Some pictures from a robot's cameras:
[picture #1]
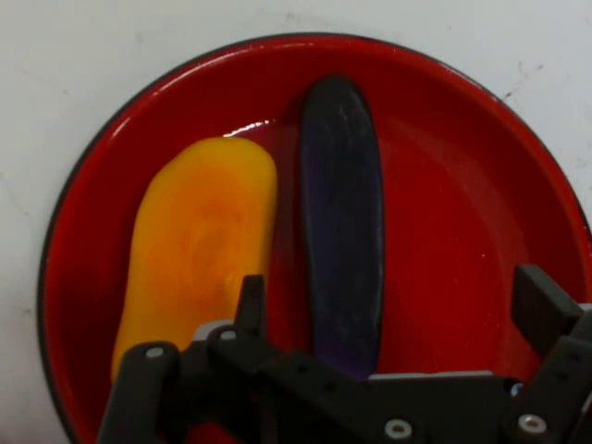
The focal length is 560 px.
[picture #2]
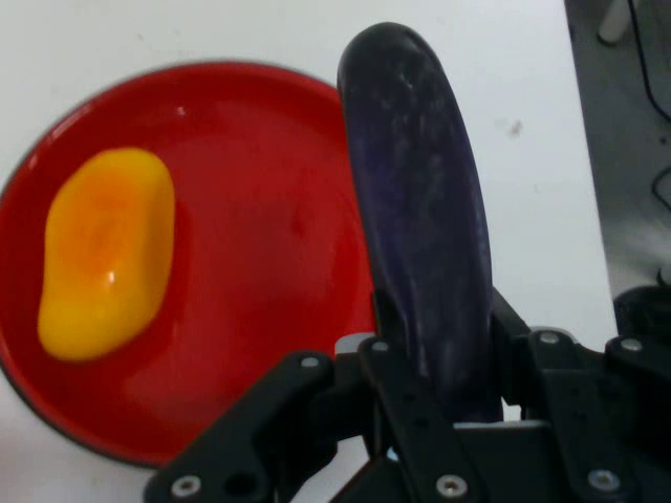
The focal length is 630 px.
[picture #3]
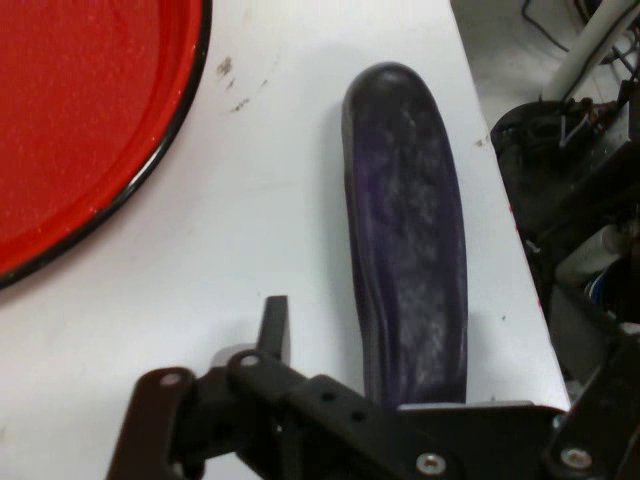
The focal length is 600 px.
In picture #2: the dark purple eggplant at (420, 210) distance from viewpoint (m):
0.177
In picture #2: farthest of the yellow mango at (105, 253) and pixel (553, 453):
yellow mango at (105, 253)
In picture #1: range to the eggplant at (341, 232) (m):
0.237
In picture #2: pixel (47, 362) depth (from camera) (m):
0.337
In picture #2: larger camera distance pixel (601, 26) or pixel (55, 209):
pixel (601, 26)
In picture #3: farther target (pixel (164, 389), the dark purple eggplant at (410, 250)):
dark purple eggplant at (410, 250)
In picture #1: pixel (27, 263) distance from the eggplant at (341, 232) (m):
0.146
